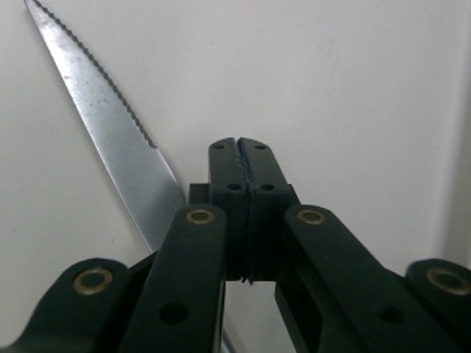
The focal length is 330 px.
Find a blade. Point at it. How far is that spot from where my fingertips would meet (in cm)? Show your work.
Where the fingertips would meet: pixel (244, 185), depth ≈ 11.2 cm
Blade: pixel (115, 135), depth ≈ 12.2 cm
Ahead = object depth − fingertip depth = 12.2 − 11.2 = 1.0 cm
Right of the fingertips ≈ -4.7 cm
Down from the fingertips ≈ -1.9 cm
Distance = √(ahead² + right² + down²) = √(1.0² + (-4.7)² + (-1.9)²) = 5.2 cm
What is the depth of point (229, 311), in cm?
12.0
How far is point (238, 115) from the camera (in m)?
0.13
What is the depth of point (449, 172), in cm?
14.2
